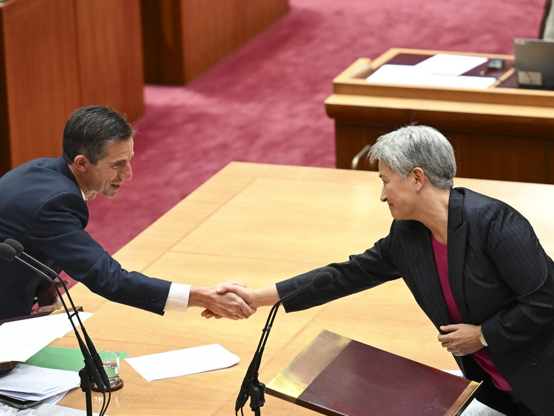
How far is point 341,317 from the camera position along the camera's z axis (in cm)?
649

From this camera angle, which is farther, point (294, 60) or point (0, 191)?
point (294, 60)

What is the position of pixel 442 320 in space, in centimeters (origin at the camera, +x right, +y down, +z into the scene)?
(40, 28, 530)

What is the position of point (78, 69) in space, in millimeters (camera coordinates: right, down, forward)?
(-1147, -802, 12458)

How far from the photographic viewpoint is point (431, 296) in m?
5.27

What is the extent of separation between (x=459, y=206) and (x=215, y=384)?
947 millimetres

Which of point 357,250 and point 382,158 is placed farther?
point 357,250

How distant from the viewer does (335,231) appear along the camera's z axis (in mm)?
7818

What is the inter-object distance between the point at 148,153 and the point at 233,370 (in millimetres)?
7407

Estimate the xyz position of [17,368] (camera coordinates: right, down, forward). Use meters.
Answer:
(-0.69, 0.42, 5.69)

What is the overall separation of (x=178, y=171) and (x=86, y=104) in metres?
0.69

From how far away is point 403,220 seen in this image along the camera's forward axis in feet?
17.5

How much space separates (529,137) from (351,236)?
2.00m

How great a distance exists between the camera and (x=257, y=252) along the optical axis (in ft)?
24.5

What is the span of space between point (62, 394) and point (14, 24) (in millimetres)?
5754

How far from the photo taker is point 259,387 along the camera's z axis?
459 centimetres

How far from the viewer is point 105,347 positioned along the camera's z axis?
20.1 ft

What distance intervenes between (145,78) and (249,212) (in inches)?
297

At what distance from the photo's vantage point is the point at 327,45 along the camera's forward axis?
17.3 m

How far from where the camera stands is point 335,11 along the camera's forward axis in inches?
746

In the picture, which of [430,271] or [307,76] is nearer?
[430,271]

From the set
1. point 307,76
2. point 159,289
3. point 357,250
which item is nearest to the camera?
point 159,289

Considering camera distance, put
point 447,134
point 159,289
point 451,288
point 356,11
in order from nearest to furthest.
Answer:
point 451,288
point 159,289
point 447,134
point 356,11
